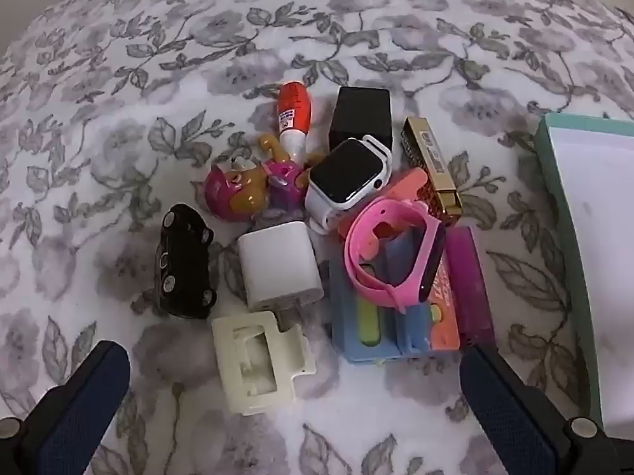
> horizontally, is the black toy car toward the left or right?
Left
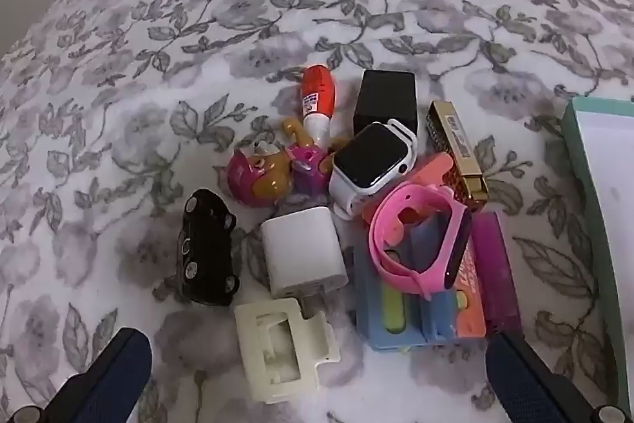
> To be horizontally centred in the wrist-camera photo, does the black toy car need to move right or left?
Right
